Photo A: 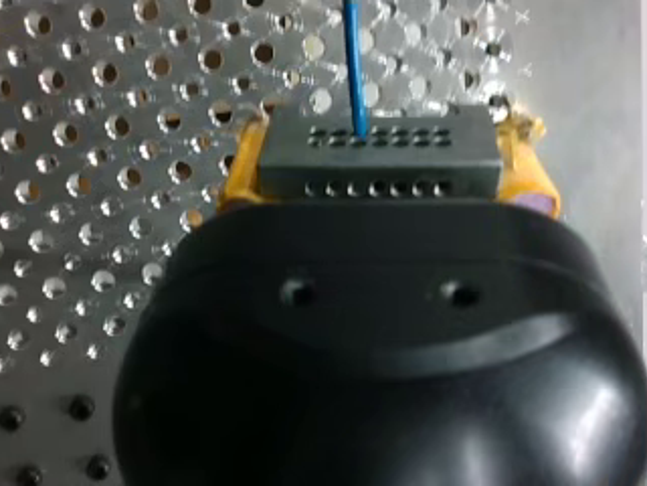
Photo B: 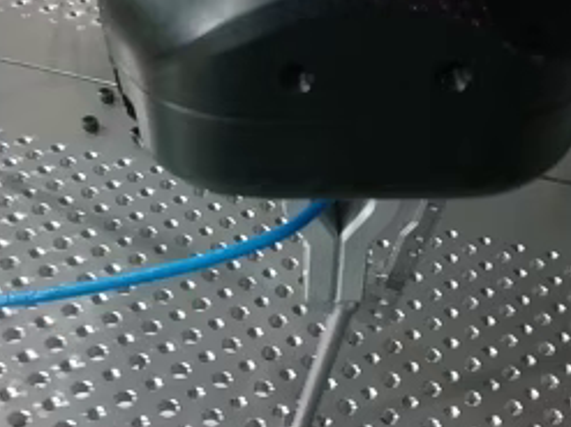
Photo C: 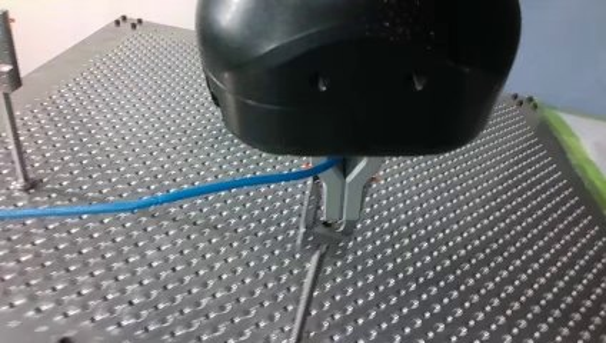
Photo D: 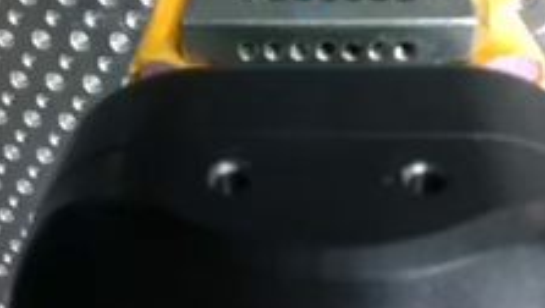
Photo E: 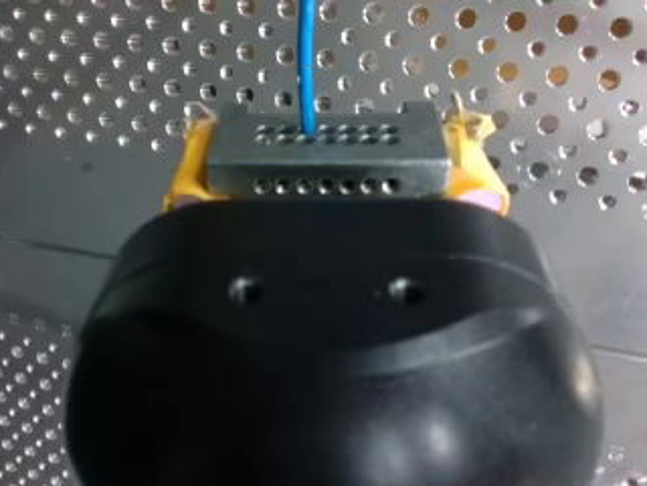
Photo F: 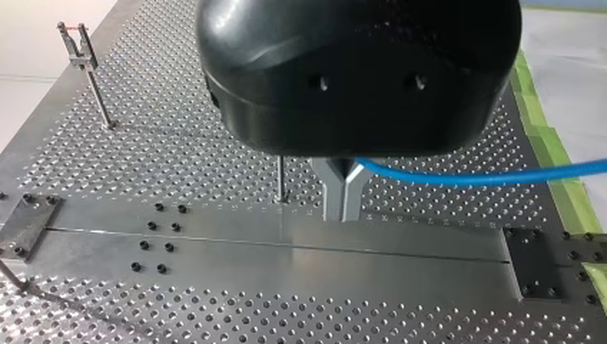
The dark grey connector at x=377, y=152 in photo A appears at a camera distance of 11.9 centimetres.
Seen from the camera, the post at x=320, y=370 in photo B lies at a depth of 26.5 centimetres.
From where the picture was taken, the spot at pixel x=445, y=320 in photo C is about 38.0 centimetres away.
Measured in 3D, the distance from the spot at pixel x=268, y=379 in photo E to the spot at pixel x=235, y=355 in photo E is 0.5 centimetres.
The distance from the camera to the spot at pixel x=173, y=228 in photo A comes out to 25.3 centimetres.
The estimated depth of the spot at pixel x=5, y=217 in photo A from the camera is 25.0 centimetres.
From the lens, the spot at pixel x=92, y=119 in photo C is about 54.1 centimetres away.
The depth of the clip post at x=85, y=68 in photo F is 60.1 centimetres.
